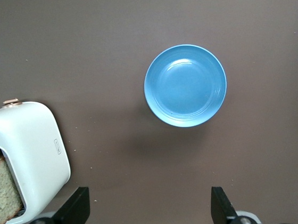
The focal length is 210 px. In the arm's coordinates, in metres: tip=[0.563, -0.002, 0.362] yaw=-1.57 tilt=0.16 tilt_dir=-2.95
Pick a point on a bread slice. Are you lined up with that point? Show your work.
Bread slice: at (4, 191)
Spot straight below the gripper: (155, 102)
Gap right in the image: about -0.273 m
Gap up in the image: about -0.124 m
Image right, in the arm's axes = (cos(yaw), sin(yaw)) = (cos(-1.57), sin(-1.57)) = (0.001, -1.000)
Image up, in the arm's axes = (-sin(yaw), cos(yaw)) = (1.000, 0.001)
Move = gap right * image right + gap up * image up = -0.273 * (0.001, -1.000) + (-0.124) * (1.000, 0.001) = (-0.124, 0.273) m
New position = tip + move = (0.563, -0.002) + (-0.124, 0.273) = (0.439, 0.271) m
Distance to move = sqrt((-0.124)^2 + 0.273^2) = 0.300 m
Lined up (within 0.02 m)? 0.300 >= 0.02, so no
